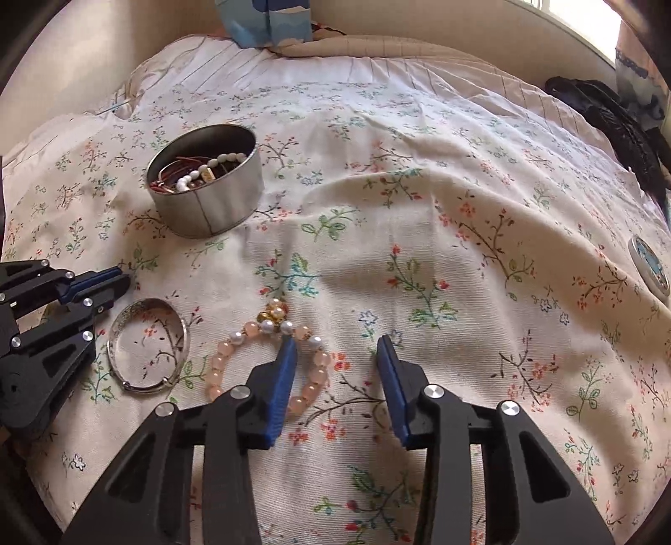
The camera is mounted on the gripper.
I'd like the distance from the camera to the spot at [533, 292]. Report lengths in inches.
The spot at [533, 292] sits about 5.3 in away.

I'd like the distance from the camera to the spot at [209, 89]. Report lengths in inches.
The spot at [209, 89] sits about 17.1 in away.

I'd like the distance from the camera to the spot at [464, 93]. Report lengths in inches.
The spot at [464, 93] sits about 16.0 in away.

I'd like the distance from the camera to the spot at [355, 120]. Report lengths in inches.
The spot at [355, 120] sits about 9.4 in away.

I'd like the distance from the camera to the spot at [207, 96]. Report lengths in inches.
The spot at [207, 96] sits about 14.7 in away.

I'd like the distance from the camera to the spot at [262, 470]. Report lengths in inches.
The spot at [262, 470] sits about 3.2 in away.

